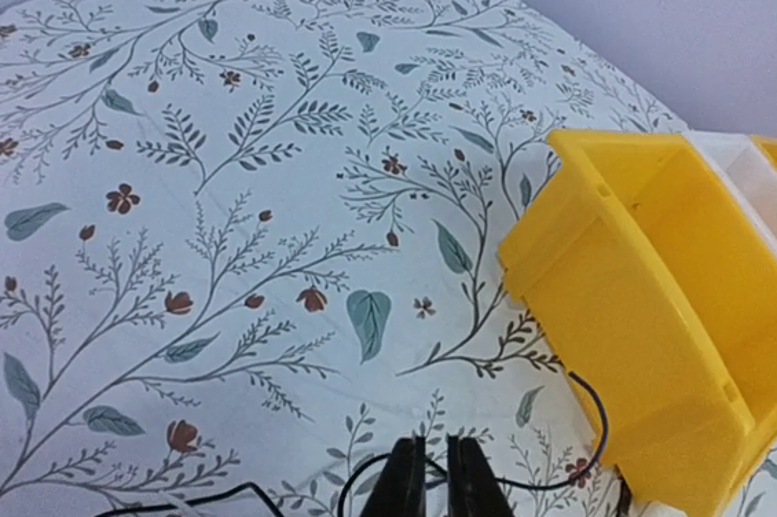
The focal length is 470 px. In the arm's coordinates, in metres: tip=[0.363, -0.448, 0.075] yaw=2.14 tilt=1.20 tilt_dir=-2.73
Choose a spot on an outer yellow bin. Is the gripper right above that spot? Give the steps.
Outer yellow bin: pixel (652, 285)
Where the gripper would land: (360, 493)
Error right in the picture ≈ 0.081 m
Error up in the picture ≈ 0.060 m
Picture right, in the arm's axes = (cos(yaw), sin(yaw)) = (cos(2.14), sin(2.14)) = (-0.539, 0.842)
Picture up, in the arm's axes = (-sin(yaw), cos(yaw)) = (-0.842, -0.539)
Move = error right · picture right + error up · picture up = 0.081 · (-0.539, 0.842) + 0.060 · (-0.842, -0.539) = (-0.094, 0.036) m
Target = tip + move = (0.363, -0.448) + (-0.094, 0.036) = (0.269, -0.412) m
Distance to move = √((-0.094)² + 0.036²) = 0.101 m
Lined up (within 0.02 m)? 0.101 ≥ 0.02, so no
